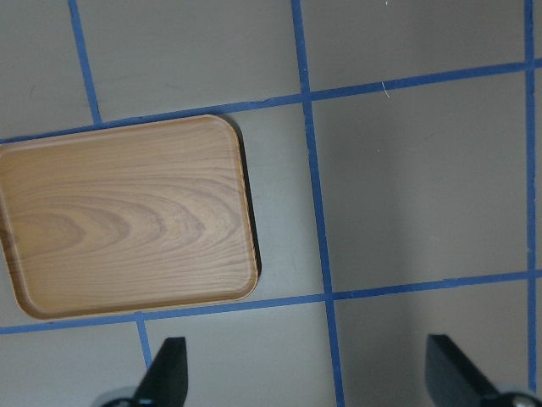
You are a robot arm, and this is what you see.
**Question:** how much further does the gripper need to advance to be level with the tray near (124, 218)
(in cm) Just the number.
**Answer:** 31.6

**Question:** Move the end effector until it points at the tray near (124, 218) — how far in each direction, sideways and vertical (cm)?
**Answer:** 19.2 to the left and 0.8 up

